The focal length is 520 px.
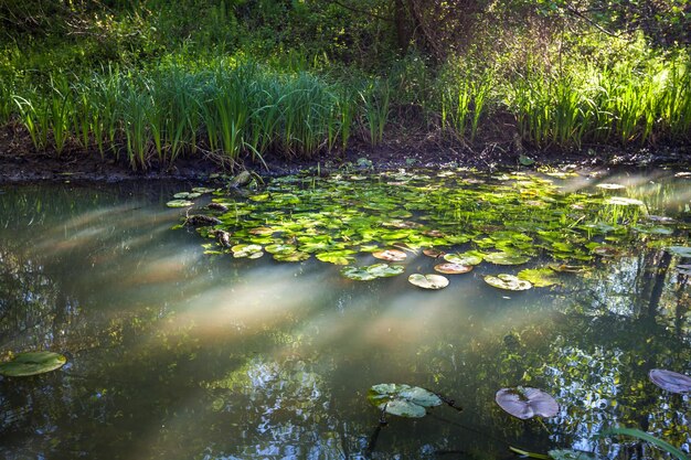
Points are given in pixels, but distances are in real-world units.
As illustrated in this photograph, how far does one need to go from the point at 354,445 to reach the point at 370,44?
6637 mm

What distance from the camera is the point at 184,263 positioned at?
8.53 feet

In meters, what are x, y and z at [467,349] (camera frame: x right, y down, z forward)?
(0.42, 0.41, 1.81)

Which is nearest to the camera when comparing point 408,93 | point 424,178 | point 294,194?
point 294,194

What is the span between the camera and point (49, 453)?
1293 millimetres

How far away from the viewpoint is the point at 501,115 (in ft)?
18.4

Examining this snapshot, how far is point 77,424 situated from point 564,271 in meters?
2.04

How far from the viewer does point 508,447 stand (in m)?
1.32

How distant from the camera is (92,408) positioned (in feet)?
4.84

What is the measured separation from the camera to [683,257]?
8.61ft

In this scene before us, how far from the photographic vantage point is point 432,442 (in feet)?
4.42

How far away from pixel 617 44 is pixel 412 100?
110 inches

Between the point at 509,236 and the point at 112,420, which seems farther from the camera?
the point at 509,236

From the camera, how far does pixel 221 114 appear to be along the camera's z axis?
14.2 feet

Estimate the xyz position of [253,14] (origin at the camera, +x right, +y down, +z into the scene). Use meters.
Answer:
(-1.46, -3.40, 8.30)

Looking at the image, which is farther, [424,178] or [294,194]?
[424,178]

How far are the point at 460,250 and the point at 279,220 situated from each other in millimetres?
1127

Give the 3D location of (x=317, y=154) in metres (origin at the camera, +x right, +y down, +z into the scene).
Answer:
(-0.27, -0.72, 5.05)

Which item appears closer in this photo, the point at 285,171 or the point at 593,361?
the point at 593,361

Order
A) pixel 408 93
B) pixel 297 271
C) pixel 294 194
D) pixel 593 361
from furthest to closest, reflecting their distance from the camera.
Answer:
1. pixel 408 93
2. pixel 294 194
3. pixel 297 271
4. pixel 593 361

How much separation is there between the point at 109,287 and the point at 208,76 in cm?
300

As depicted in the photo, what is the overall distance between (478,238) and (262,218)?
1.30 metres

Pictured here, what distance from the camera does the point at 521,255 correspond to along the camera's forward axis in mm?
2611
